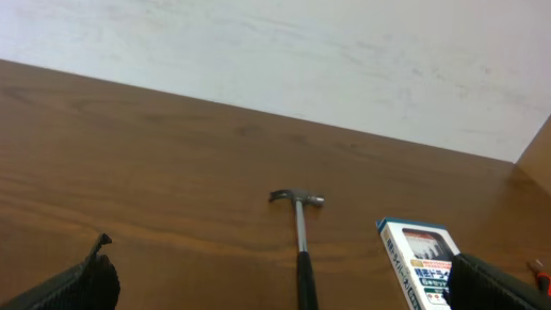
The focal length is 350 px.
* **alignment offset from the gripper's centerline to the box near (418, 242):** right: 15 cm; down: 17 cm
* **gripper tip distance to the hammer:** 32 cm
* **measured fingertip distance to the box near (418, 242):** 32 cm
